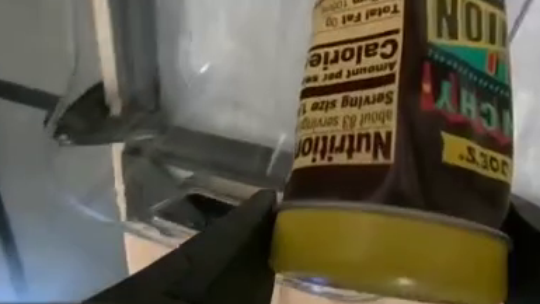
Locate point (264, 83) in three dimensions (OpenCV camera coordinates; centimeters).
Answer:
(-0.3, -4.3, 28.6)

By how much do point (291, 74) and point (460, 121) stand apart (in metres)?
0.202

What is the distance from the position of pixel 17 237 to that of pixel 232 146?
159.0 centimetres

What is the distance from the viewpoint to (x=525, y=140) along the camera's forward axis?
0.831 ft

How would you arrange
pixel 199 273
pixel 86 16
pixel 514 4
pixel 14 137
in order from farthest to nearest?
pixel 14 137 → pixel 86 16 → pixel 514 4 → pixel 199 273

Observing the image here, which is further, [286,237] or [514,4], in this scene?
[514,4]

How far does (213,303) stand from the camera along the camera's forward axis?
0.075 m

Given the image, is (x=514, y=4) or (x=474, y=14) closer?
(x=474, y=14)

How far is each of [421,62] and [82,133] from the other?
26.6 centimetres

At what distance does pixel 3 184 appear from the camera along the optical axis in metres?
1.533

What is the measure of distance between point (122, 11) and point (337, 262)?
0.809 ft

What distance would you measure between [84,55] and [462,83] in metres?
0.284

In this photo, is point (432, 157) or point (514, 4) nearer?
point (432, 157)

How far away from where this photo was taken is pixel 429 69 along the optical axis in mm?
81

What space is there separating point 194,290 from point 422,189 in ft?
0.131

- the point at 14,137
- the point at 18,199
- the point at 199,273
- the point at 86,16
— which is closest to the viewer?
the point at 199,273

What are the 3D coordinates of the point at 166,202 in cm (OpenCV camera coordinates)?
(-7.1, 3.5, 33.8)

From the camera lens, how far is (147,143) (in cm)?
31.8

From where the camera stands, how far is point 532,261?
0.082 meters

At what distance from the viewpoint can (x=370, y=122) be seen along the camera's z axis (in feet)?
0.267

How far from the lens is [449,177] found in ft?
0.254

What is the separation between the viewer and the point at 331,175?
83mm

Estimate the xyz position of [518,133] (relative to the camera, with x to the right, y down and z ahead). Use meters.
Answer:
(0.148, -0.011, 0.252)
